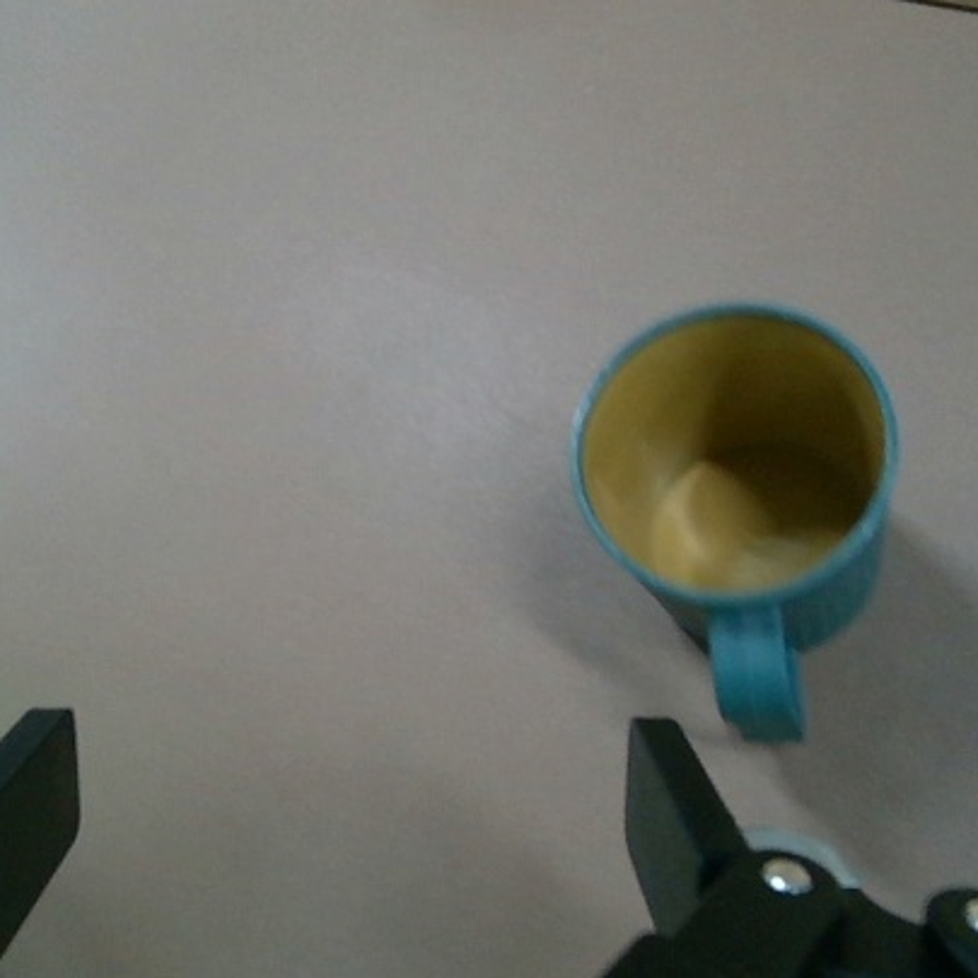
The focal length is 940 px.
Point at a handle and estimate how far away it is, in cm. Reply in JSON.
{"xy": [757, 679], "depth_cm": 22.8}
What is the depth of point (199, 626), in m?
0.403
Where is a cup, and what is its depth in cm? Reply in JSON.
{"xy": [735, 438], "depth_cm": 32.6}
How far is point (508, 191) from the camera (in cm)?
43.2
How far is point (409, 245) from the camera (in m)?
0.442
